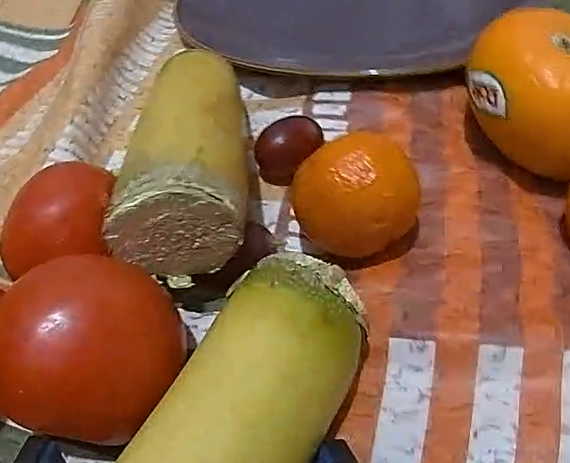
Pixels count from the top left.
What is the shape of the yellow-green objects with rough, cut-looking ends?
Roughly cylindrical
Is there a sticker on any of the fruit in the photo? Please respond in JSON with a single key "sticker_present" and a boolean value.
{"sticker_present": true}
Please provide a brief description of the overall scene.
Assorted produce, including red tomatoes, orange citrus fruit, a dark grape and thick yellow-green pieces, rests on a patterned cloth with orange, brown and white stripes. Part of a dark greyish plate is visible at the top of the view. The scene is brightly lit, and the objects cast distinct shadows.
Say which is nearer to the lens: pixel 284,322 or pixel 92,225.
Pixel 284,322
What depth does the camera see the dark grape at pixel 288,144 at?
17.8 centimetres
